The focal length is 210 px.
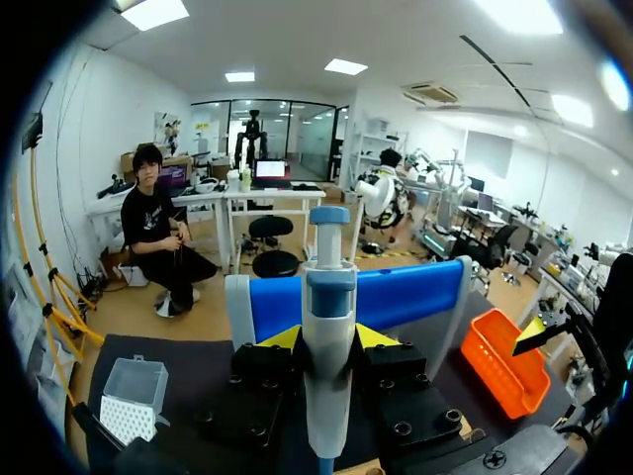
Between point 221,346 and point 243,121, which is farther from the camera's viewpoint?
point 243,121

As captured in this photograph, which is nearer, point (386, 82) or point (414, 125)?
point (386, 82)

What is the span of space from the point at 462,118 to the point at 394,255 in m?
3.99

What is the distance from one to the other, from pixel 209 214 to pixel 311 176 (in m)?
3.49

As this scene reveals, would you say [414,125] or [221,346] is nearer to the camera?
[221,346]

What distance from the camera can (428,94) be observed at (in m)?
2.87

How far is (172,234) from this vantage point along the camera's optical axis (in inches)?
48.27

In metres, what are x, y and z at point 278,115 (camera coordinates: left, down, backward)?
(1.250, -3.478, -4.608)

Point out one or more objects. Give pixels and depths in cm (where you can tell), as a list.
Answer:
- tip box [134, 394]
- pipette [329, 287]: 7.9 cm

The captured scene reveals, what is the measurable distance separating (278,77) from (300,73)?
59.0 cm

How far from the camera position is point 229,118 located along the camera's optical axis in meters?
4.19

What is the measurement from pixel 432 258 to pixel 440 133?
423.7cm

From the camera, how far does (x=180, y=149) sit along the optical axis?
358.9cm

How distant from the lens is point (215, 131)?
13.846 feet

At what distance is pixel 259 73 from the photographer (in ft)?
9.66

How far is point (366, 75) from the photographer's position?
280.9 cm

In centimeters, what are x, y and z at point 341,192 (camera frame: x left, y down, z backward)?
(-31.0, -110.9, -408.8)

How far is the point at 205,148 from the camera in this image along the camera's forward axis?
3.80 m
